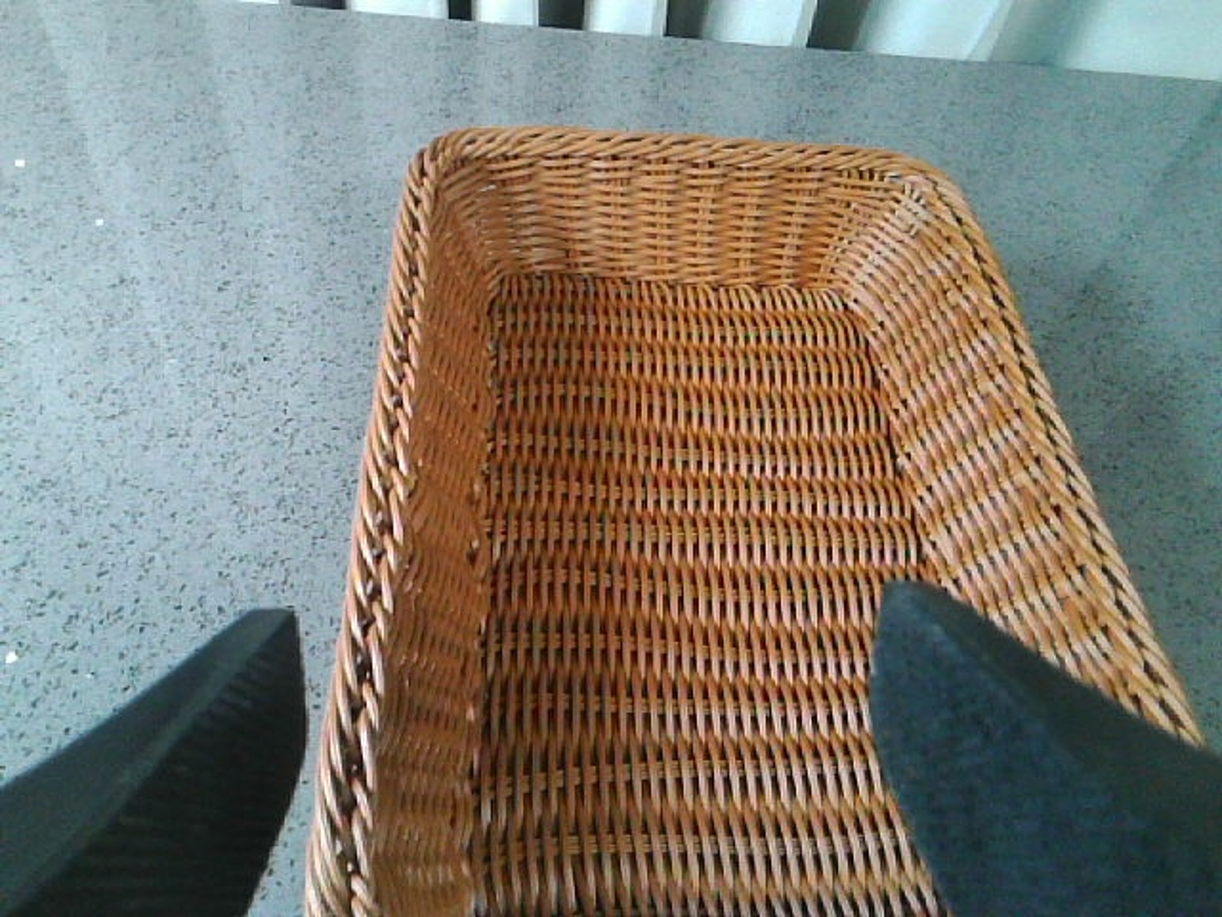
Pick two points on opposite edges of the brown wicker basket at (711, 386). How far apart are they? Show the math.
Real size ≈ 23.9 cm
Edges: (356, 522), (1102, 522)
Size in pixels = 1102 - 356 = 746 px
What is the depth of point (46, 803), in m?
0.071
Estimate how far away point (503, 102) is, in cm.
53.1
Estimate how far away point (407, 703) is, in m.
0.267
